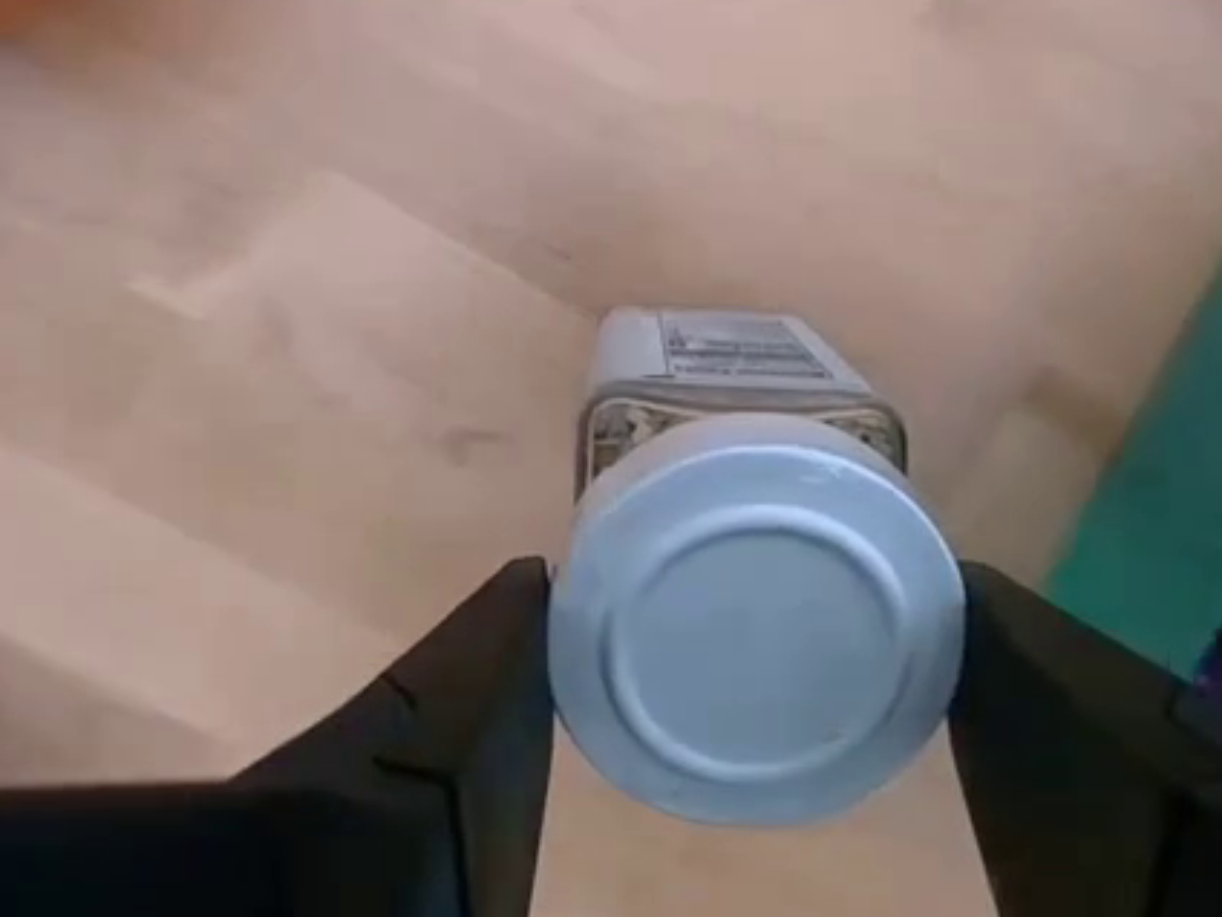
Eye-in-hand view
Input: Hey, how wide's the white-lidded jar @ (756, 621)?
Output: 41 mm
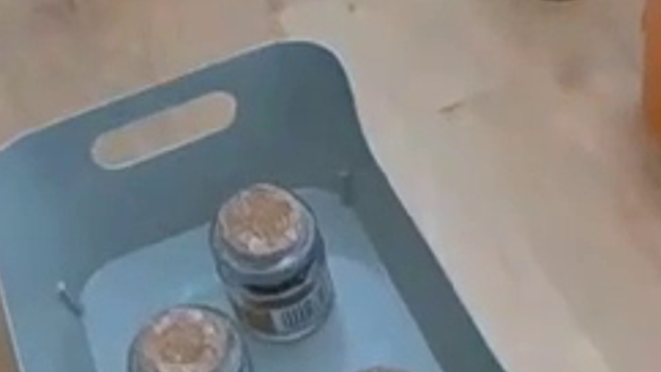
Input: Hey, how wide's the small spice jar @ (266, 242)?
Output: 38 mm
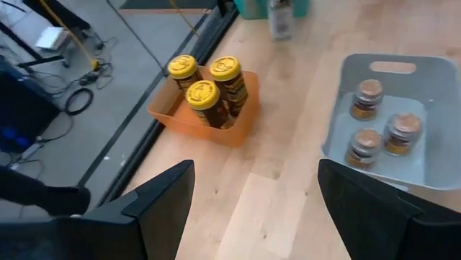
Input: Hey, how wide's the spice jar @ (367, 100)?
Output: 36 mm
